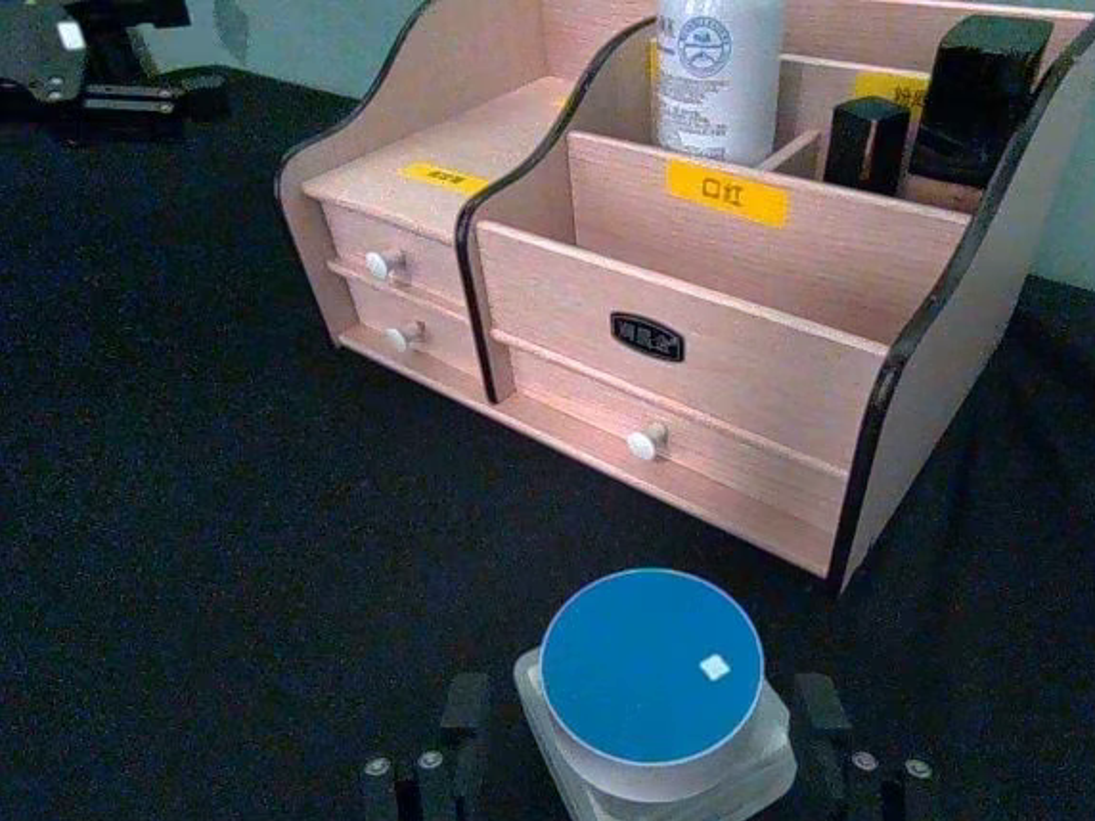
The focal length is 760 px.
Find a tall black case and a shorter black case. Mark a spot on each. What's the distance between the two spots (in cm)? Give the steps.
Tall black case: pixel (977, 108), depth ≈ 22.7 cm
Shorter black case: pixel (871, 144), depth ≈ 25.2 cm
Offset across the image ≈ 2.3 cm
Depth offset = 25.2 - 22.7 = 2.5 cm
Straight-line distance = √(offset across the image² + depth offset²) = √(2.3² + 2.5²) = 3.4 cm
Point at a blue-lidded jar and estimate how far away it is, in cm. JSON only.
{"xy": [651, 668], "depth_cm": 17.8}
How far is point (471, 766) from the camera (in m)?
0.14
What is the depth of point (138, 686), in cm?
24.9
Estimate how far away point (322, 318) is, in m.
0.38
